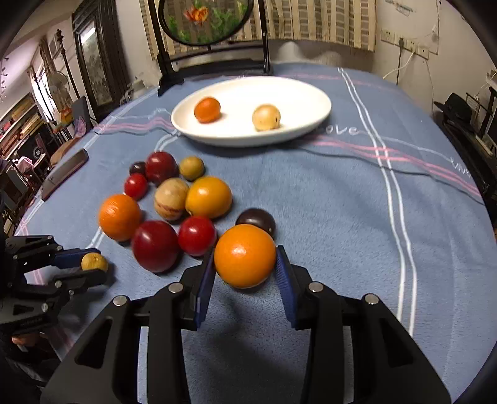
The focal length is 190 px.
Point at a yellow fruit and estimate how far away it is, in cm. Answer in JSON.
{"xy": [209, 195], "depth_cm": 15.0}
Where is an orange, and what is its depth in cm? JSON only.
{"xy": [245, 250], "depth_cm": 10.2}
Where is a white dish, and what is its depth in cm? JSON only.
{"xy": [303, 104], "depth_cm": 28.7}
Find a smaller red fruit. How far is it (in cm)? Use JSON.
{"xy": [197, 236], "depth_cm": 13.1}
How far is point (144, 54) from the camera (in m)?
1.01
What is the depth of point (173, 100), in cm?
40.8
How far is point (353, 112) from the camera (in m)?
0.27
